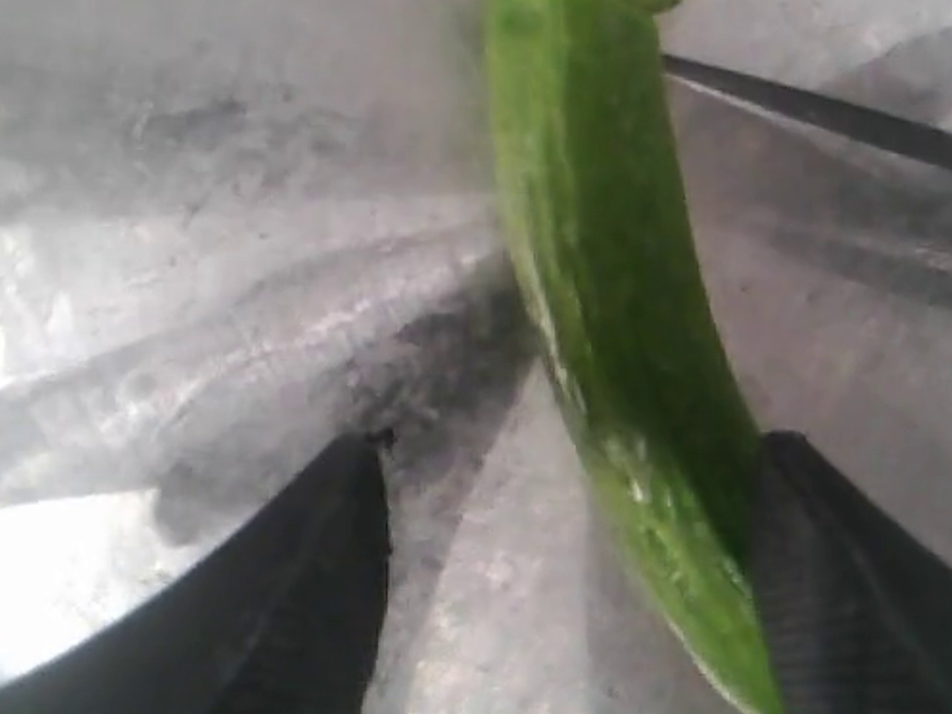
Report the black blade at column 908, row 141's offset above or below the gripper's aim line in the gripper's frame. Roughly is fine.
3cm up
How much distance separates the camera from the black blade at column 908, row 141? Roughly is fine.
about 16cm
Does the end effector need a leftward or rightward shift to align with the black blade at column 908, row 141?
right
